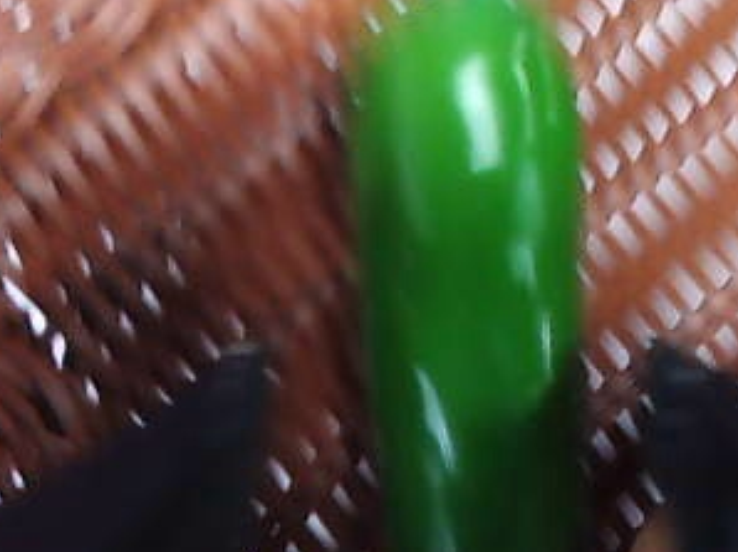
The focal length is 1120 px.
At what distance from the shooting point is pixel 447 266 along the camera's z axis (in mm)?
196

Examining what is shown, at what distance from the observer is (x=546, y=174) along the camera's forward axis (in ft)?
0.64

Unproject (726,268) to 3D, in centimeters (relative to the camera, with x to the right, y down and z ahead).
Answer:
(6.5, -0.1, 20.2)

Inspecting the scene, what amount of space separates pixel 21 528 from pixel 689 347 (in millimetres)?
140

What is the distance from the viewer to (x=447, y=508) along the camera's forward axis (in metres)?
0.20

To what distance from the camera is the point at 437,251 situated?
0.644 feet

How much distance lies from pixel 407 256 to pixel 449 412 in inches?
1.11

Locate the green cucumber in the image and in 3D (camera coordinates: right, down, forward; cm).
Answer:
[464, 276], at (1.7, 0.0, 19.6)

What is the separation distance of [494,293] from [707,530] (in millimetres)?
88

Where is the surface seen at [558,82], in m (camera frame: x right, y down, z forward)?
(0.034, -0.034, 0.195)

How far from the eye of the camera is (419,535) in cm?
20.3

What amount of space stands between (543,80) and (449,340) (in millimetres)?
49

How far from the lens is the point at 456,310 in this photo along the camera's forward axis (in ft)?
0.65

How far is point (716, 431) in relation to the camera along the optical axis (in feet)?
0.35

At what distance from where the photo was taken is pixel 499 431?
19.9 centimetres
